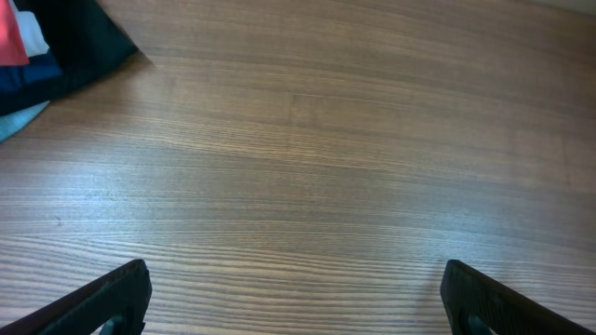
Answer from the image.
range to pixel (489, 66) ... 21.0 in.
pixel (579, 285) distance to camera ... 17.7 in.
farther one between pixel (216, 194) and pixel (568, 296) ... Pixel (568, 296).
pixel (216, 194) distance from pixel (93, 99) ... 7.9 in.
